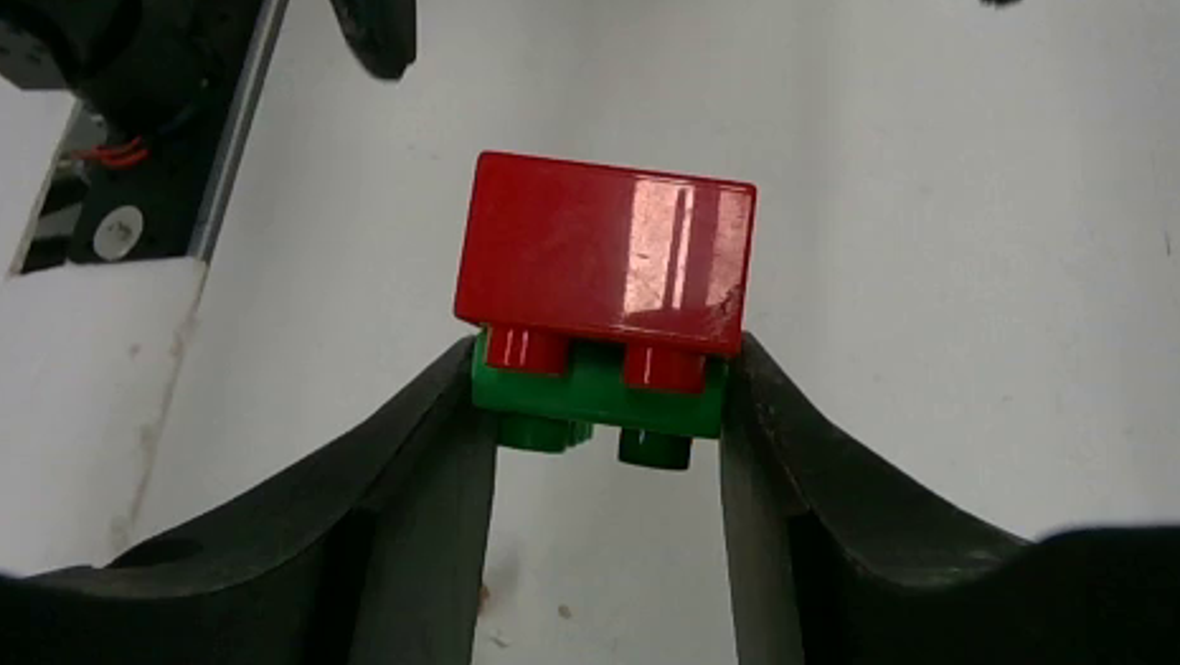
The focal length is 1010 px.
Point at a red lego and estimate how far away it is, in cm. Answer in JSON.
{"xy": [579, 252], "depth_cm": 11.3}
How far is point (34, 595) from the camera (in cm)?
4.1
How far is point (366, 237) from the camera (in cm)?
46.9
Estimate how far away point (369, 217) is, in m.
0.474
